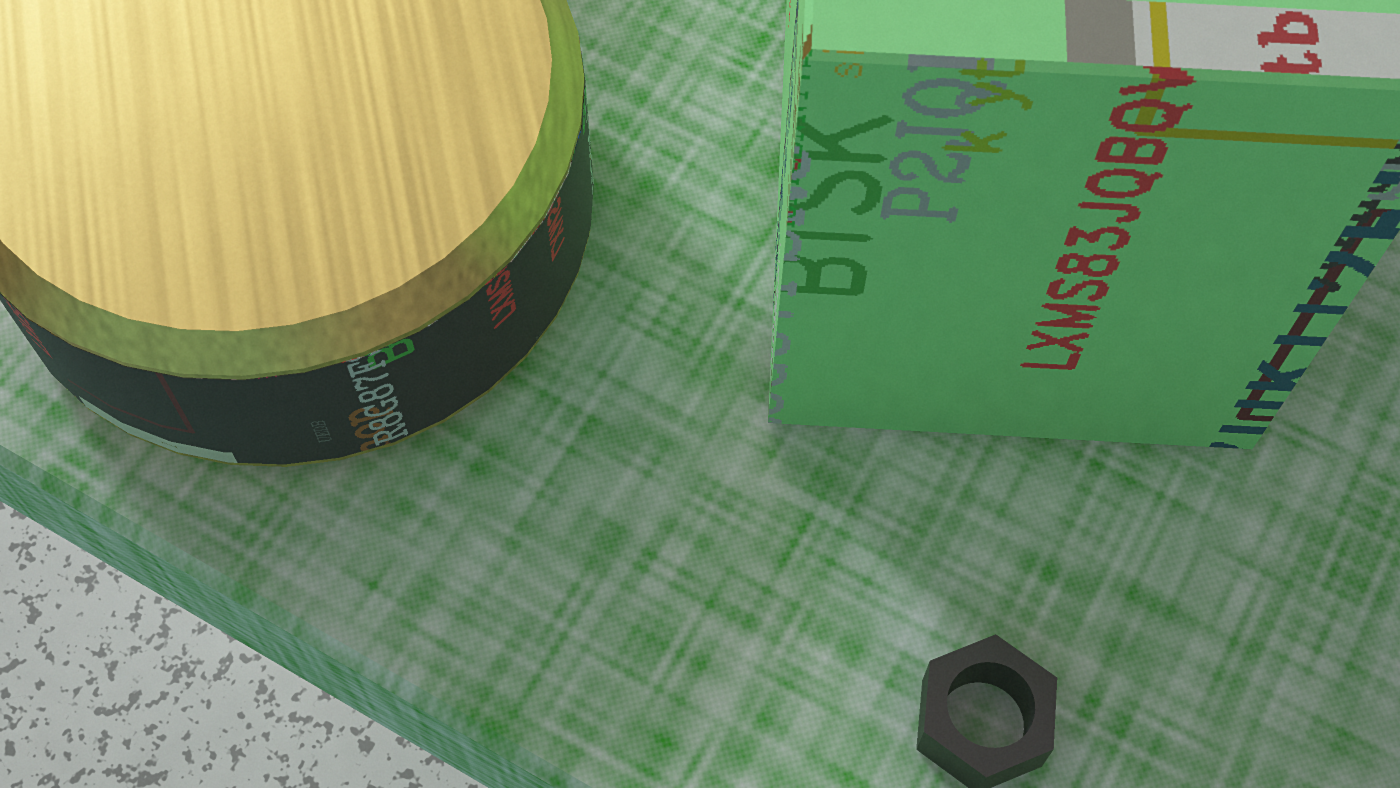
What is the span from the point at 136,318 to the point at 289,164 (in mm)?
28

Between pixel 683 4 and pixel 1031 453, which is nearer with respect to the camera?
pixel 1031 453

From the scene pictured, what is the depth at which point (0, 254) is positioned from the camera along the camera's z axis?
22.3 centimetres

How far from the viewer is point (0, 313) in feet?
0.85

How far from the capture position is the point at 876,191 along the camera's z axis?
0.646 feet

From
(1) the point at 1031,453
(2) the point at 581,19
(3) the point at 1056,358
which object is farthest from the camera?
(2) the point at 581,19

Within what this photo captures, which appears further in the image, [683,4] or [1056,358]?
[683,4]

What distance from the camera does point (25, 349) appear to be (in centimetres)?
25.6

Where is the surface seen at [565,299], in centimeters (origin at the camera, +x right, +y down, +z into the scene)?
(-1.9, -1.3, 25.5)

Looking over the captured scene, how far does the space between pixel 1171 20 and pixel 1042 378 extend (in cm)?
6.6

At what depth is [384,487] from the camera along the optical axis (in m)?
0.25

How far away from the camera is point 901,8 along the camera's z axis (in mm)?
179

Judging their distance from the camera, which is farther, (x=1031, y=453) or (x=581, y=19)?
(x=581, y=19)

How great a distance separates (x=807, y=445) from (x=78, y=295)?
0.319ft

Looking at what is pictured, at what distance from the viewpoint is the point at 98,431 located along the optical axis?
0.25 m

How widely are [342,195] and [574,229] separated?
0.03m

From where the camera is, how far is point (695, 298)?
0.854 ft

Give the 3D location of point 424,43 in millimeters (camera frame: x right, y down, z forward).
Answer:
(-36, -46, 237)

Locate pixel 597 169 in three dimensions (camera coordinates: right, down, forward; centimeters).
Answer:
(-1.5, -3.4, 27.0)

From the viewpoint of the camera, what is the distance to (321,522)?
24.4 centimetres

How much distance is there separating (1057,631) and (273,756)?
3.139 feet

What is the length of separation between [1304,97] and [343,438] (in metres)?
0.13

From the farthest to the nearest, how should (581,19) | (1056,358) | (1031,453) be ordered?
(581,19)
(1031,453)
(1056,358)
